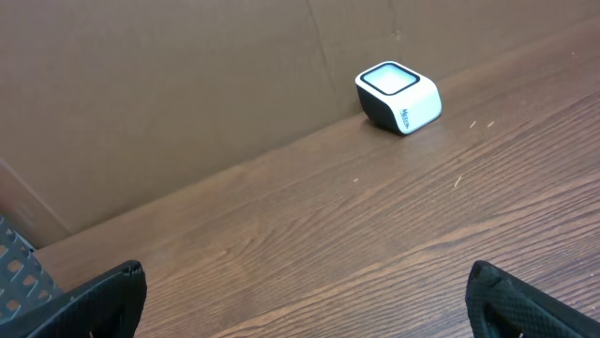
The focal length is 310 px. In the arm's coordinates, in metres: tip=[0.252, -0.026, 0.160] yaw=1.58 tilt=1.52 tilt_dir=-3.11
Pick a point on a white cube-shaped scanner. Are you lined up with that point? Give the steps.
White cube-shaped scanner: pixel (398, 95)
Spot straight below the gripper: below the picture
Error right in the picture: about 0.123 m
Error up in the picture: about 0.404 m
Picture right, in the arm's axes = (cos(yaw), sin(yaw)) = (cos(1.58), sin(1.58)) = (-0.009, 1.000)
Picture up, in the arm's axes = (-sin(yaw), cos(yaw)) = (-1.000, -0.009)
Move = error right * picture right + error up * picture up = 0.123 * (-0.009, 1.000) + 0.404 * (-1.000, -0.009) = (-0.405, 0.119) m
Goal = tip + move = (0.252, -0.026) + (-0.405, 0.119) = (-0.153, 0.093) m
Distance to move = sqrt((-0.405)^2 + 0.119^2) = 0.422 m
Lined up (within 0.02 m)? 0.422 >= 0.02, so no
